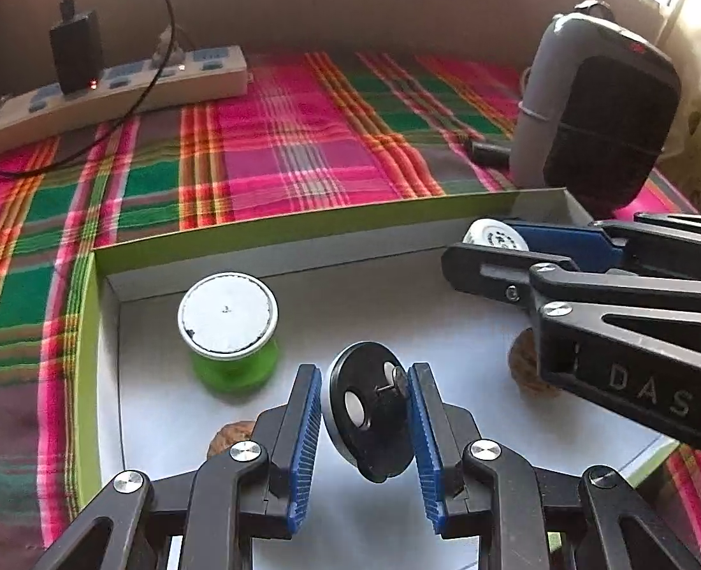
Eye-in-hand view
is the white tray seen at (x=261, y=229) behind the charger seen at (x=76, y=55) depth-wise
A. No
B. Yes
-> A.
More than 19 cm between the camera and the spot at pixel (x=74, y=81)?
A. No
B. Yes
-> B.
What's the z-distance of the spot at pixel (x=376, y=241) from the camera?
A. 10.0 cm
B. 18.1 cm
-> B.
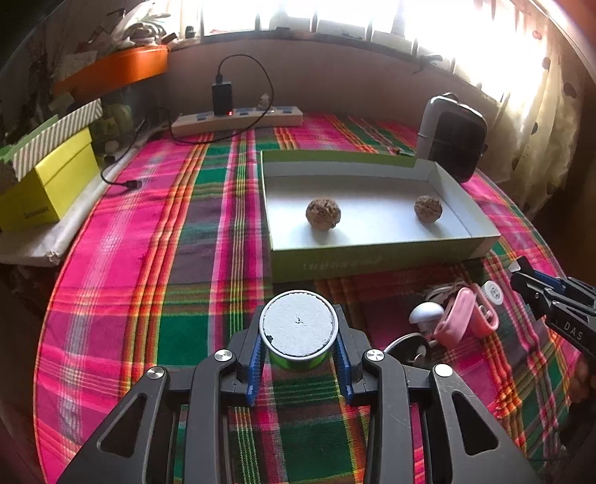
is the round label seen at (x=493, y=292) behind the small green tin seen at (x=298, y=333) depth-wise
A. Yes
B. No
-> A.
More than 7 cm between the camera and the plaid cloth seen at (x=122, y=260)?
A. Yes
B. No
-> A.
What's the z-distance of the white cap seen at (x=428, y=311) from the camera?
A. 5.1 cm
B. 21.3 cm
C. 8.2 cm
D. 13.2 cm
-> D.
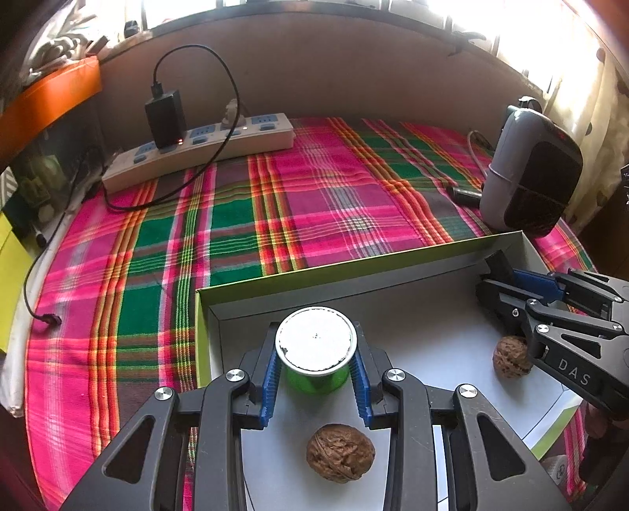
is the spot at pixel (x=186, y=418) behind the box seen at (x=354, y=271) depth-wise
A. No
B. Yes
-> A.
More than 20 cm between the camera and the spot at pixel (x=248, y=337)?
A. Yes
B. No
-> B.
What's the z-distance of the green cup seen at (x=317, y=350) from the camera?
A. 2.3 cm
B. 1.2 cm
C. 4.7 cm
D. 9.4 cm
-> D.
